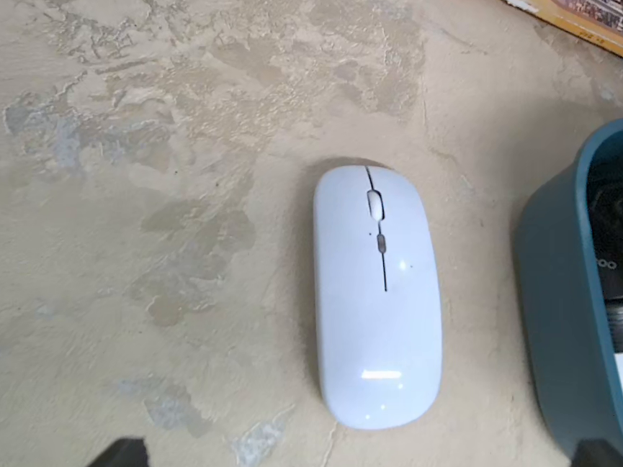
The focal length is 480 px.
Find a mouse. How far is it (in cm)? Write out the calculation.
Pixel: (376, 259)
Endpoints: (316, 299), (439, 294)
Apparent span = √((439 - 316)² + (299 - 294)²) = 123 px
Physical span ≈ 5.4 cm
Depth = focal length · physical span / apparent span = 480 · 5.4 / 123 = 21.1 cm
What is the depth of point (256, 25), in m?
0.26
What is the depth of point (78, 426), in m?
0.18
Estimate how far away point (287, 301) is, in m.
0.21
